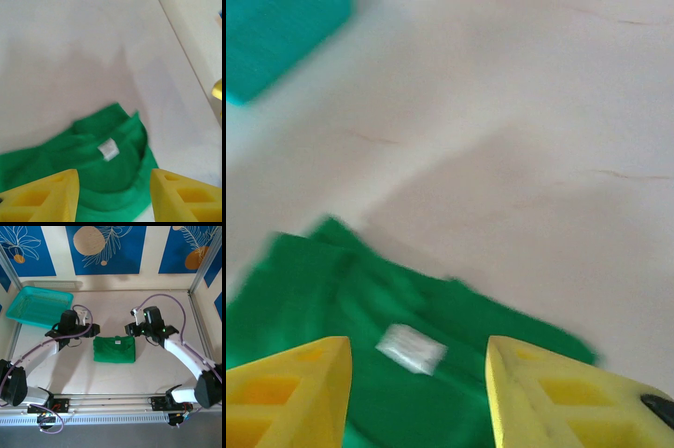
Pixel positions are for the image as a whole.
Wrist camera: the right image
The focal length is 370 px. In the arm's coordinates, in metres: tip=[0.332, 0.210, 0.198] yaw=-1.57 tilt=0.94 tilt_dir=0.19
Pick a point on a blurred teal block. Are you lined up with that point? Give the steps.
Blurred teal block: pixel (239, 38)
Spot straight below the gripper: (477, 382)
Offset right in the picture ~ -0.211 m
Offset up in the picture ~ 0.314 m
Picture right, in the arm's axes = (cos(yaw), sin(yaw)) = (cos(-1.57), sin(-1.57)) = (0.001, -1.000)
Picture up, in the arm's axes = (-sin(yaw), cos(yaw)) = (1.000, 0.001)
Move = offset right * picture right + offset up * picture up = -0.211 * (0.001, -1.000) + 0.314 * (1.000, 0.001) = (0.314, 0.211) m
New position = tip + move = (0.332, 0.210) + (0.314, 0.211) = (0.646, 0.421) m
Length of the move = sqrt(0.314**2 + 0.211**2) = 0.378 m
Lined up (within 0.02 m)? 0.378 >= 0.02, so no
